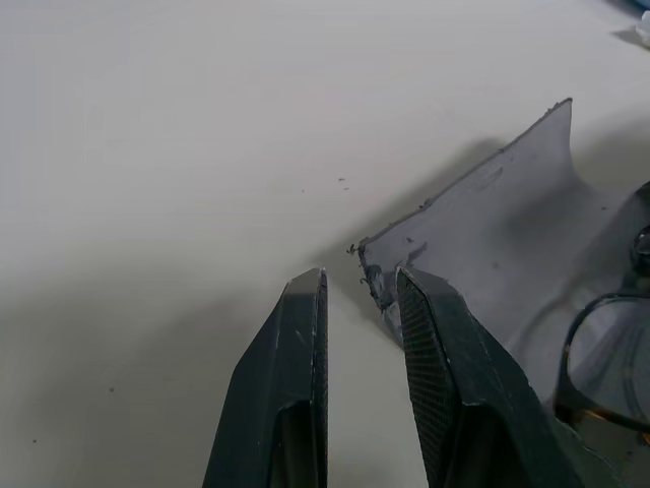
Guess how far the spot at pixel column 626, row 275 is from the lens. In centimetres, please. 16.2 centimetres
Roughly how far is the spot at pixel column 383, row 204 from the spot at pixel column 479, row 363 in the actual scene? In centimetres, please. 12.1 centimetres
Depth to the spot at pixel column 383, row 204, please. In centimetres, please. 17.9 centimetres
